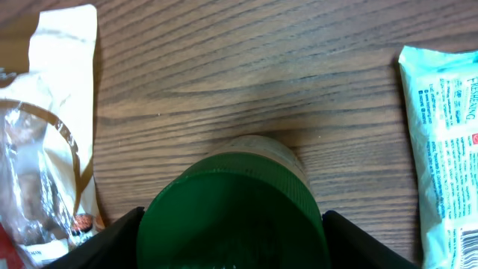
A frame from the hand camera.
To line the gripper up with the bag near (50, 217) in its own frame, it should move 124 mm left and 46 mm down.
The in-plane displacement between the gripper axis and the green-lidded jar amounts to 1 mm left and 19 mm up.
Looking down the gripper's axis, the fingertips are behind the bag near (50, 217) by 49 mm.
